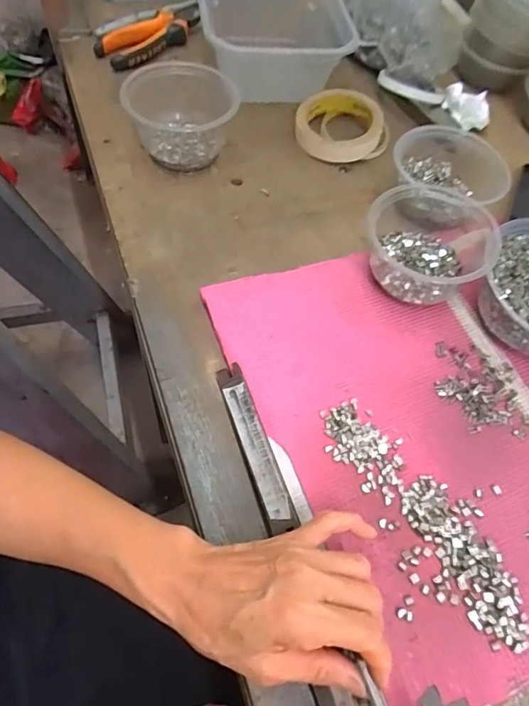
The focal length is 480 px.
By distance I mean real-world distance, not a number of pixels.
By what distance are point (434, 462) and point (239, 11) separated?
572 mm

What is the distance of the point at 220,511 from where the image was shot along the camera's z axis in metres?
0.357

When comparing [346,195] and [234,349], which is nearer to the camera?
[234,349]

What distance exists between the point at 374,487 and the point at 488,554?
3.57 inches

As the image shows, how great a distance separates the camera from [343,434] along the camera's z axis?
380mm

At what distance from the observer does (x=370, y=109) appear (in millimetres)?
559

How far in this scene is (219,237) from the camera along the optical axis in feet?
1.570

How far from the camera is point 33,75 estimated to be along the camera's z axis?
1.361m

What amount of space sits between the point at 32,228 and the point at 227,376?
569mm

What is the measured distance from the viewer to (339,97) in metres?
0.566

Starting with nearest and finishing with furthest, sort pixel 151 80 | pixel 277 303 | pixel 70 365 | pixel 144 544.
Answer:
1. pixel 144 544
2. pixel 277 303
3. pixel 151 80
4. pixel 70 365

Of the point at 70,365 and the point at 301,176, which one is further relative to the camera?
the point at 70,365

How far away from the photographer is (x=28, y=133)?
1.453 meters

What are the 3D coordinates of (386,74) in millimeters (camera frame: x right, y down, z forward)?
(154, -350, 608)

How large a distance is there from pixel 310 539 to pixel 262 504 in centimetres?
4.9

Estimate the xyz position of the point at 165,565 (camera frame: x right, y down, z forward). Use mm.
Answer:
(-60, 129, 294)

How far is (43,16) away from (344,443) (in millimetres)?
1483

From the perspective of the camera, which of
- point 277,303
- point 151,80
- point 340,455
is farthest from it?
point 151,80

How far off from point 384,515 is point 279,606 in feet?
0.412

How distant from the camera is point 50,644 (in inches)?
15.91

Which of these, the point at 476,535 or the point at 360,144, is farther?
the point at 360,144

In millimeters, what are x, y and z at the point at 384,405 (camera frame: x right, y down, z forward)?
(100, 43, 401)

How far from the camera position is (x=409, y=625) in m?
0.322
